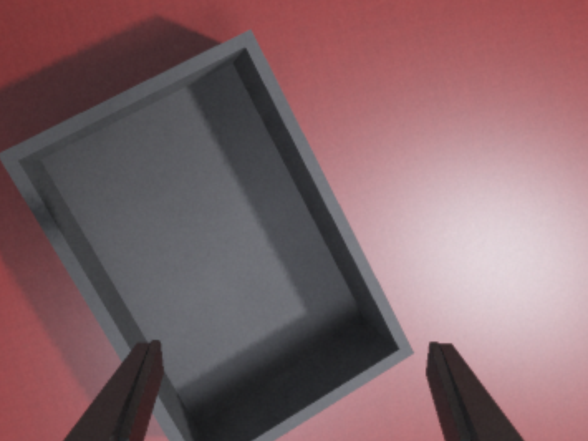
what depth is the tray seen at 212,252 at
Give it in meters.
~0.297m

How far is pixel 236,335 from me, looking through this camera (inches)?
~11.9in

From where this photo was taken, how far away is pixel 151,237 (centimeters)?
~28.9cm

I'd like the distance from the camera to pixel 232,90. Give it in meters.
~0.290m

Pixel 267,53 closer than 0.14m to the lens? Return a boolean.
false

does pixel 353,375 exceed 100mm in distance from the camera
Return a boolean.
true

